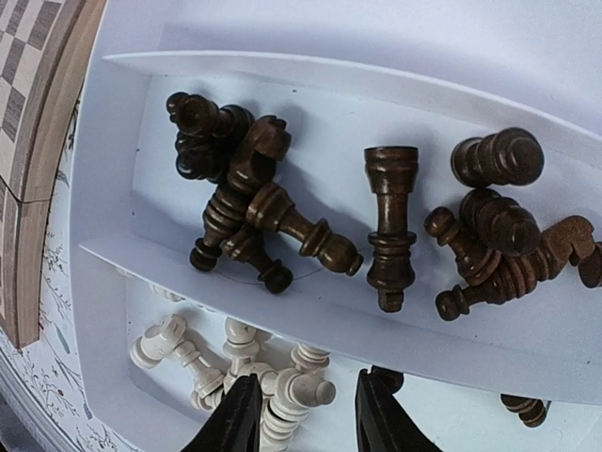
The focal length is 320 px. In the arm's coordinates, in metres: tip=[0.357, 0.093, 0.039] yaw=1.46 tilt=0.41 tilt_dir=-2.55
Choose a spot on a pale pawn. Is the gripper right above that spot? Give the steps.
Pale pawn: pixel (160, 339)
Going straight down, the gripper lands at: (310, 381)
Offset right in the image ≈ -0.073 m
Offset up in the image ≈ -0.003 m
Image right, in the arm's axes = (cos(yaw), sin(yaw)) = (cos(1.46), sin(1.46)) = (0.111, 0.994)
Image up, in the arm's axes = (-sin(yaw), cos(yaw)) = (-0.994, 0.111)
Move = offset right × image right + offset up × image up = -0.073 × (0.111, 0.994) + (-0.003) × (-0.994, 0.111) = (-0.005, -0.073) m
Target = tip + move = (0.357, 0.093) + (-0.005, -0.073) = (0.352, 0.020) m
Distance to move = √((-0.005)² + (-0.073)²) = 0.073 m
Lined up (within 0.02 m)? 0.073 ≥ 0.02, so no
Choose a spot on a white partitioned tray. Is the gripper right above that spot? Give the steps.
White partitioned tray: pixel (136, 221)
Going straight down, the gripper lands at: (310, 381)
Offset right in the image ≈ -0.094 m
Offset up in the image ≈ 0.049 m
Image right, in the arm's axes = (cos(yaw), sin(yaw)) = (cos(1.46), sin(1.46)) = (0.111, 0.994)
Image up, in the arm's axes = (-sin(yaw), cos(yaw)) = (-0.994, 0.111)
Move = offset right × image right + offset up × image up = -0.094 × (0.111, 0.994) + 0.049 × (-0.994, 0.111) = (-0.059, -0.088) m
Target = tip + move = (0.357, 0.093) + (-0.059, -0.088) = (0.298, 0.005) m
Distance to move = √((-0.059)² + (-0.088)²) = 0.106 m
Lined up (within 0.02 m)? 0.106 ≥ 0.02, so no
